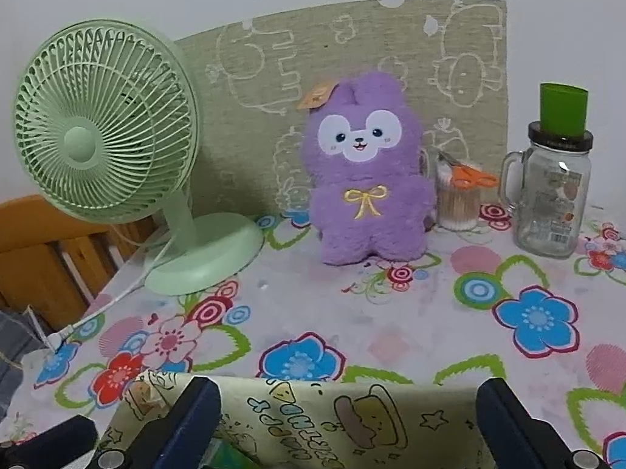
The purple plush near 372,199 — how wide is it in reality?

Roughly 118 mm.

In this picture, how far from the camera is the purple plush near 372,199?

Somewhere near 373 mm.

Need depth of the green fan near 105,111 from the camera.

That's 245 mm.

